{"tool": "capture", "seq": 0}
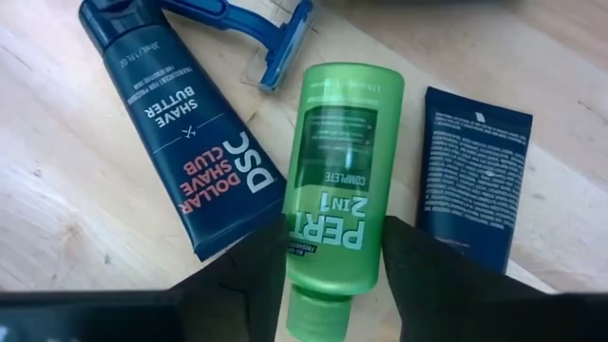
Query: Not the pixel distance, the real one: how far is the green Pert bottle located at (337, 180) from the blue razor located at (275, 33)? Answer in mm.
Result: 65 mm
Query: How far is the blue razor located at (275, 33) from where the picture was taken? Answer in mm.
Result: 120 mm
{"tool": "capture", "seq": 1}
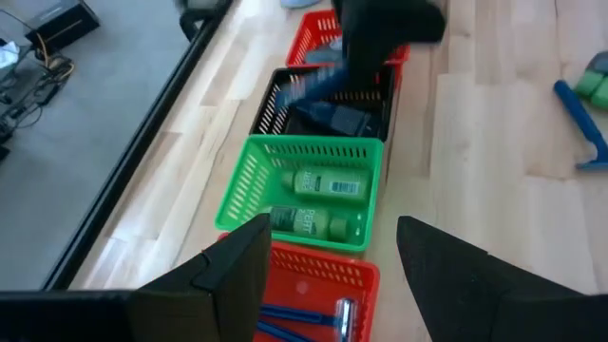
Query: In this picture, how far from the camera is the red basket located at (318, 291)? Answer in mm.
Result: 300 mm
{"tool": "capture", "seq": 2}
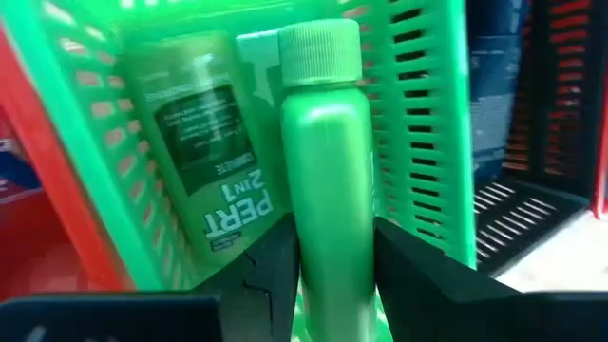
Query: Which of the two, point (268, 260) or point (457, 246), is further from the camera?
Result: point (457, 246)
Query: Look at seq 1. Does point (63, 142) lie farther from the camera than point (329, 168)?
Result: yes
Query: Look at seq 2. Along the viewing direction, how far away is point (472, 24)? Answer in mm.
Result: 172 mm
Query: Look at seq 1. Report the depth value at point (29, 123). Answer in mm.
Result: 2299 mm
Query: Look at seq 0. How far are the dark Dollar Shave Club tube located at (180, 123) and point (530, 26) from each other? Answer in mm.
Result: 149 mm
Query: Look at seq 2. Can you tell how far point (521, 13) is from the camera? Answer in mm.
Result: 172 mm
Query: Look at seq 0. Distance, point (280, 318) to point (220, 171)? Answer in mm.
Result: 61 mm
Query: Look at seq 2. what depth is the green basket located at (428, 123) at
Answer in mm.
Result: 127 mm
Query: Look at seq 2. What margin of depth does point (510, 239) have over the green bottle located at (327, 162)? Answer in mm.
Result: 94 mm
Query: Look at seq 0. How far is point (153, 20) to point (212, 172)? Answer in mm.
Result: 56 mm
